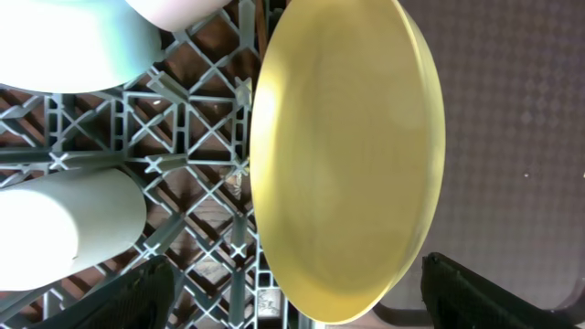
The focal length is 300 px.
Of pixel (x=315, y=112) and pixel (x=377, y=124), the one sitting further away is pixel (x=315, y=112).
From the viewpoint of this photo, pixel (x=352, y=294) is fifteen centimetres away.
Measured in 3D, the distance from pixel (x=315, y=112) to pixel (x=352, y=294) is eleven centimetres.
In the comparison between pixel (x=548, y=154) and pixel (x=165, y=202), the closer to the camera is pixel (x=165, y=202).
